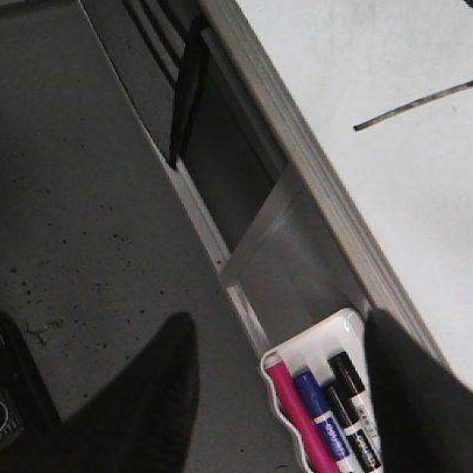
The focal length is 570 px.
> Figure out whether the black marker seen at (344, 411) lies left or right of the hand. Tell me briefly.
Confirmed: right.
> Need the vertical delta between the gripper's pointing axis and the black marker seen at (344, 411) in end-effector coordinates. (in centimetres) Tell me briefly.
Go 22.1 centimetres down.
> If the hand keeps moving straight where it points, how far until the fingertips are level with the black marker seen at (344, 411), in centimetres? Tell me briefly.
23.4 centimetres in the pointing direction.
